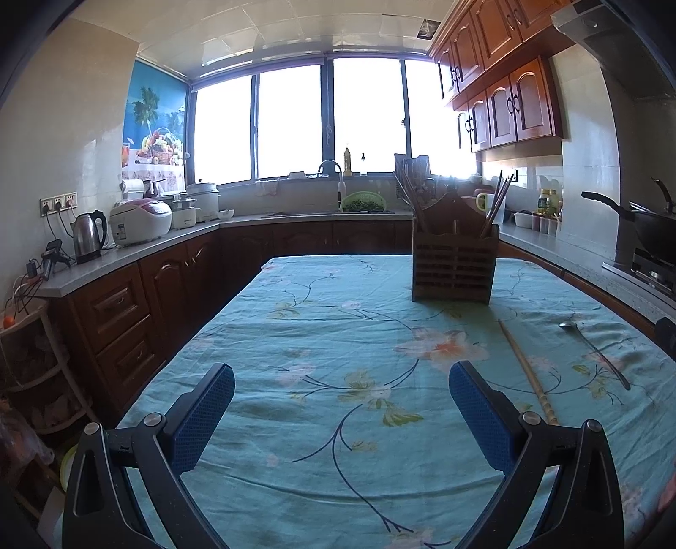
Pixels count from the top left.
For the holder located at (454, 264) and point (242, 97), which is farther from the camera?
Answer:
I'd go with point (242, 97).
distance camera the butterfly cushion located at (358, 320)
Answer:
I don't see any butterfly cushion in this image.
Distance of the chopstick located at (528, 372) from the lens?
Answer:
22 centimeters or so.
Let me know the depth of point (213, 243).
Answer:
It's about 149 centimeters away.
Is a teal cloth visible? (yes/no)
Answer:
yes
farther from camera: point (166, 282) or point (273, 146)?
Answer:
Point (273, 146), it's more distant.
